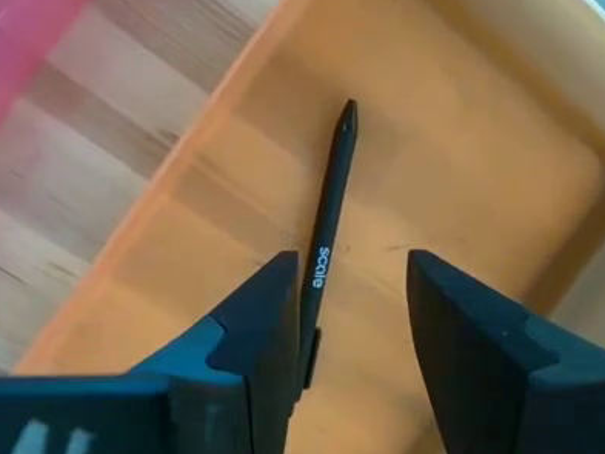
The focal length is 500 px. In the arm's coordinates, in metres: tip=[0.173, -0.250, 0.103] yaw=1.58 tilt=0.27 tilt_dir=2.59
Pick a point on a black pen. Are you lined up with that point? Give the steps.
Black pen: at (327, 250)
Where the gripper would land: (296, 195)
Offset right in the image ≈ 0.014 m
Offset up in the image ≈ -0.025 m
Image right, in the arm's axes = (cos(yaw), sin(yaw)) = (cos(1.58), sin(1.58)) = (-0.009, 1.000)
Image up, in the arm's axes = (-sin(yaw), cos(yaw)) = (-1.000, -0.009)
Move = offset right × image right + offset up × image up = 0.014 × (-0.009, 1.000) + (-0.025) × (-1.000, -0.009) = (0.025, 0.014) m
Target = tip + move = (0.173, -0.250) + (0.025, 0.014) = (0.198, -0.236) m
Distance to move = √(0.025² + 0.014²) = 0.029 m
Lined up (within 0.02 m)? 0.029 ≥ 0.02, so no
